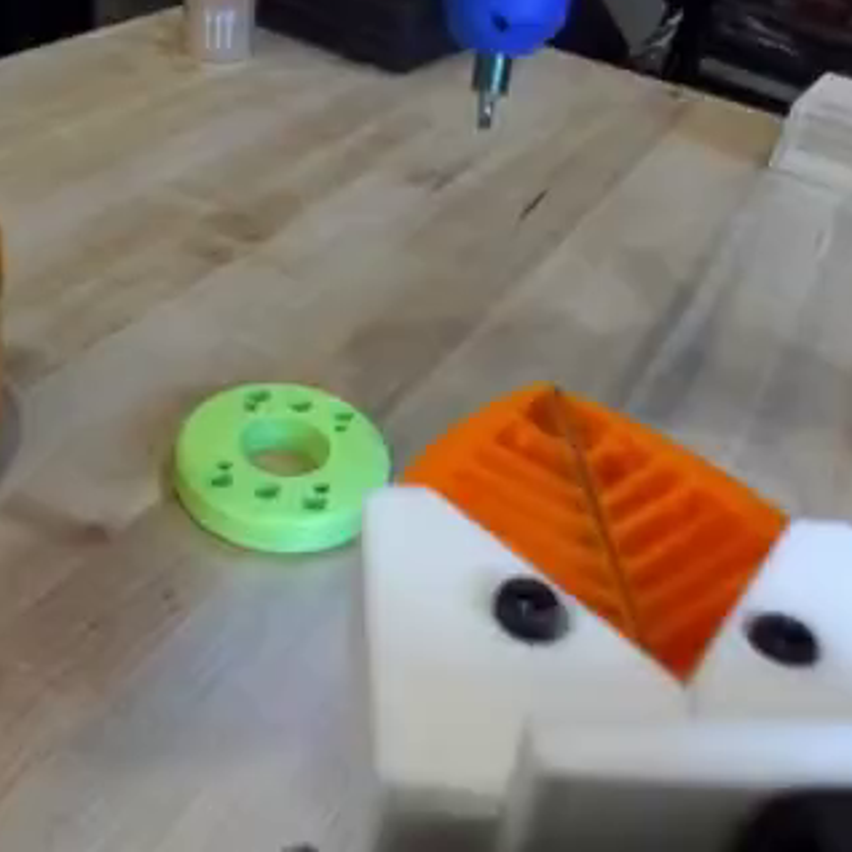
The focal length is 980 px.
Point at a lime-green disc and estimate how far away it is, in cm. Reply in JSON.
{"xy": [279, 448], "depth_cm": 41.8}
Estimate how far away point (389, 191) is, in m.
0.658
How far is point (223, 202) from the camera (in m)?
0.619
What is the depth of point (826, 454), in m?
0.476
